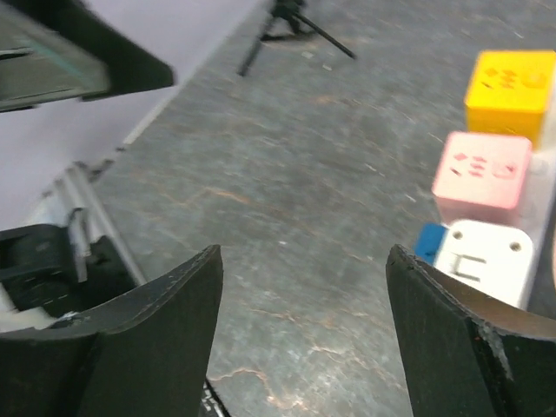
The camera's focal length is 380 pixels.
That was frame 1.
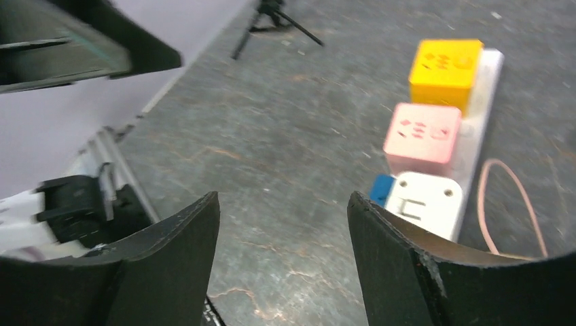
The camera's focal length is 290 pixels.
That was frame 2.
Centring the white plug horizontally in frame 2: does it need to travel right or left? left
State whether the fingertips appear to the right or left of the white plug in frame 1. left
